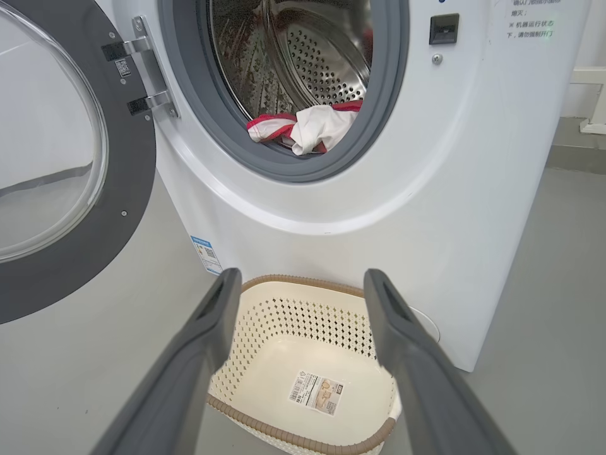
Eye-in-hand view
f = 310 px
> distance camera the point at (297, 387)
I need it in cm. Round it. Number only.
52
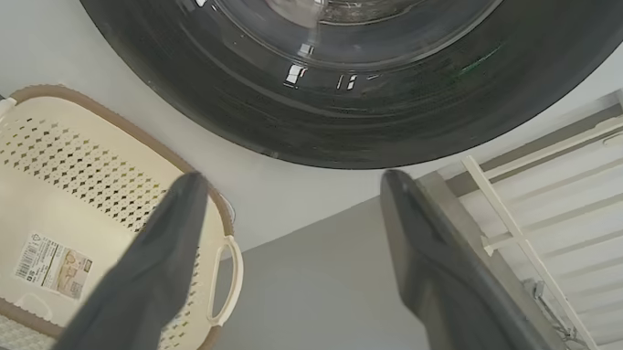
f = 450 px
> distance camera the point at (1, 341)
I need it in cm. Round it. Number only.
40
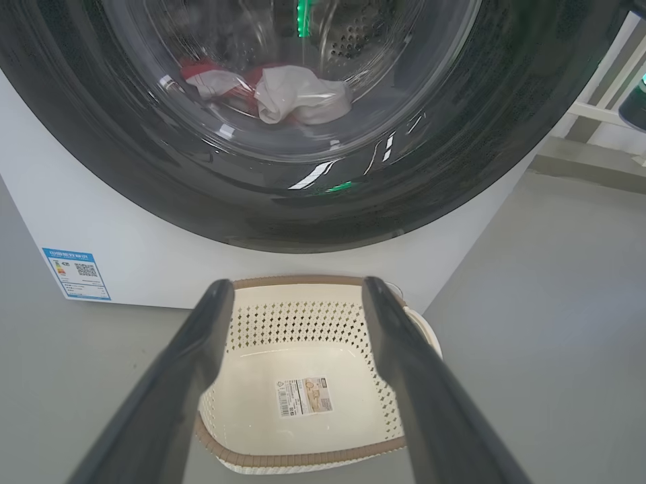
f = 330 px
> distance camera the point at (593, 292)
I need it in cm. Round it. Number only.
86
